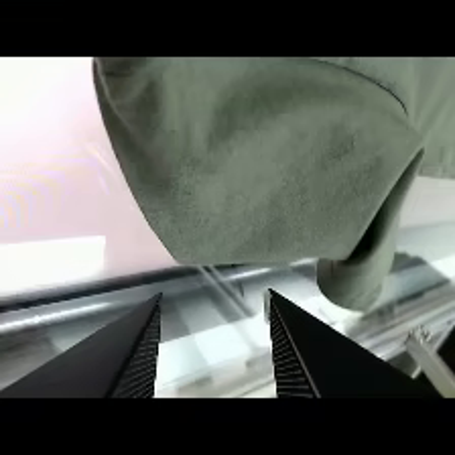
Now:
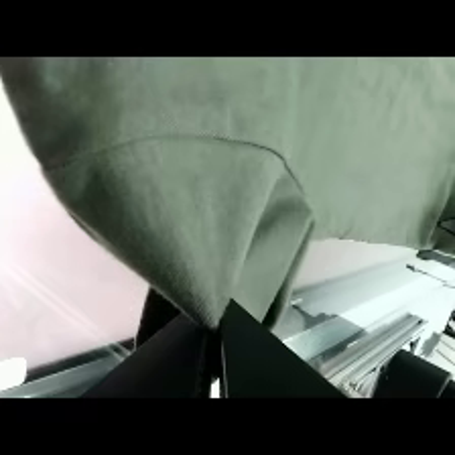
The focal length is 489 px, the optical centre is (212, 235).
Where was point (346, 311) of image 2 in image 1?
[433, 259]
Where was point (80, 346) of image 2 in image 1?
[171, 263]
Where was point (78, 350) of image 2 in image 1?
[169, 267]
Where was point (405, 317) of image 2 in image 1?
out of view
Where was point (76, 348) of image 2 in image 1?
[168, 265]
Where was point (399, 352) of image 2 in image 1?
out of view
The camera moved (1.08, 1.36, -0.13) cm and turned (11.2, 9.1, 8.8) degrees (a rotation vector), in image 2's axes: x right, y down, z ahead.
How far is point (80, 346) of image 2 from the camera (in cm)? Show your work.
Same point in image 1: (171, 263)
Lens distortion: small
With the camera's turn undone = (171, 263) rotated by (-11.2, -9.1, -8.8) degrees = (101, 376)
Shift in y = 376 − 346 = 30 px
Pixels from centre = 376 − 235 = 141 px
Depth = (focal length × move down − pixels from centre × move ahead) / shift = (489 × 1.36 − 141 × (-0.13)) / 30 = (665.04 − (-18.33)) / 30 = 683.37 / 30 = 22.8 cm
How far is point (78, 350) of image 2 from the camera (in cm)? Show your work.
Same point in image 1: (169, 267)
Lens distortion: small
With the camera's turn undone = (169, 267) rotated by (-11.2, -9.1, -8.8) degrees = (100, 380)
Shift in y = 380 − 350 = 30 px
Pixels from centre = 380 − 235 = 145 px
Depth = (focal length × move down − pixels from centre × move ahead) / shift = (489 × 1.36 − 145 × (-0.13)) / 30 = (665.04 − (-18.85)) / 30 = 683.89 / 30 = 22.8 cm
